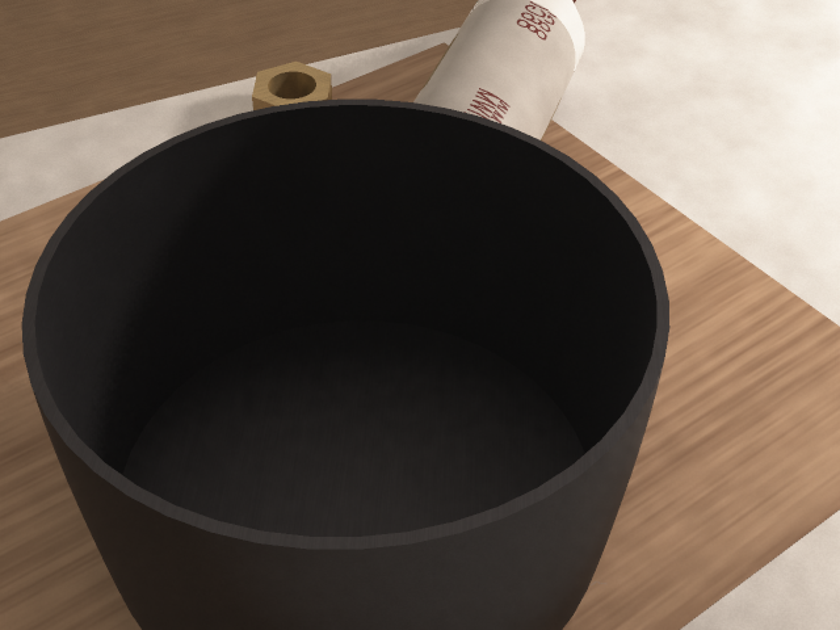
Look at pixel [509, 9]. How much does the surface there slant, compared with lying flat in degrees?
4°
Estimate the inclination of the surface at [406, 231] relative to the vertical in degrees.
4°
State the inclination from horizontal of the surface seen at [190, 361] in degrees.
84°
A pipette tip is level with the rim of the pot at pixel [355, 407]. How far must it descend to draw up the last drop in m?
0.107 m
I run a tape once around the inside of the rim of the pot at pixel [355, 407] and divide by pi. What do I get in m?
0.194 m
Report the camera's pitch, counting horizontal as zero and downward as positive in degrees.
45°
